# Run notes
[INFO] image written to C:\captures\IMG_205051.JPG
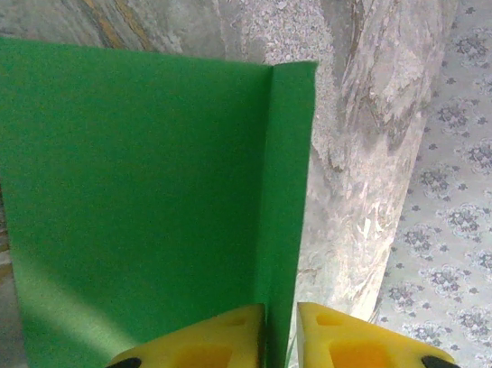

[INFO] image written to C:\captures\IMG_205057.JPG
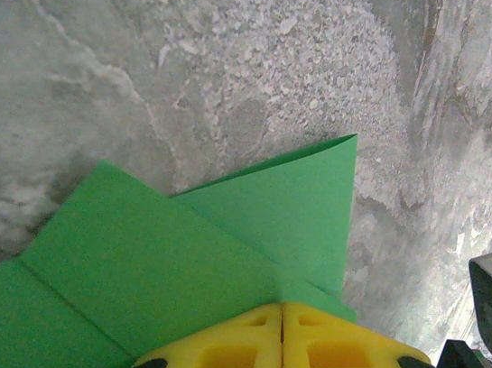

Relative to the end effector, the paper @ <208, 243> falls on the left.
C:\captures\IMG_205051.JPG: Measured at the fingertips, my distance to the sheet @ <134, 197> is 0.050 m.
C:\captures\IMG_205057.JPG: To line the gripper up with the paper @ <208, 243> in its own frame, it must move 0.033 m up.
